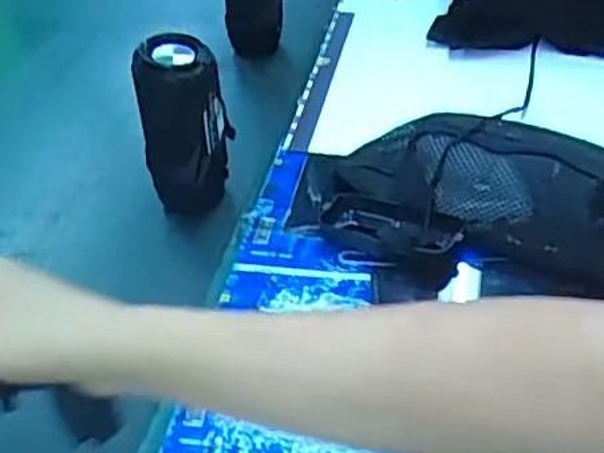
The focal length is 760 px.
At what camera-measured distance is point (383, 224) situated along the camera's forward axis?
593 mm

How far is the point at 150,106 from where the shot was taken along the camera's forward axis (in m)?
0.59

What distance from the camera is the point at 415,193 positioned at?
1.934ft

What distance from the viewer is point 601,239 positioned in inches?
19.93

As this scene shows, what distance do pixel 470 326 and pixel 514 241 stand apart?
9.54 inches

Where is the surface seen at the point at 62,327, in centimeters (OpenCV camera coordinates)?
(-11.3, 4.8, 36.1)

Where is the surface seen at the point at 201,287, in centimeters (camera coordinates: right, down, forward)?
(-8.2, 4.9, 62.0)

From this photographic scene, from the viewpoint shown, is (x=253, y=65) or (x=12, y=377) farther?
(x=253, y=65)

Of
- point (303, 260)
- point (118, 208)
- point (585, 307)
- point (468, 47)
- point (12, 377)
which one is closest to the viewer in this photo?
point (585, 307)

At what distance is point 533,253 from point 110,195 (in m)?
0.36

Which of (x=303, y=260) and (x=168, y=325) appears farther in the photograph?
(x=303, y=260)

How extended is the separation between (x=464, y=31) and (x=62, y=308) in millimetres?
586

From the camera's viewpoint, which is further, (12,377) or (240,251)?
(240,251)

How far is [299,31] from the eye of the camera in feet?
2.86

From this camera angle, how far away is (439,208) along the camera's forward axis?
577mm

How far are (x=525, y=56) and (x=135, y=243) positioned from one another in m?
0.47

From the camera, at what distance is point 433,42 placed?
833 mm

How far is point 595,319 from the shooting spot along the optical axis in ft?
1.05

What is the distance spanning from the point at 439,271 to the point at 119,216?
0.28m

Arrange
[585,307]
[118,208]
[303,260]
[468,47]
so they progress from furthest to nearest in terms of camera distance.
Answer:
[468,47] → [118,208] → [303,260] → [585,307]

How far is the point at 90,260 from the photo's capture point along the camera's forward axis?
639 mm

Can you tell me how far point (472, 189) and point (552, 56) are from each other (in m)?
0.28

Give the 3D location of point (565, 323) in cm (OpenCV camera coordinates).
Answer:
(11.3, 4.1, 32.2)
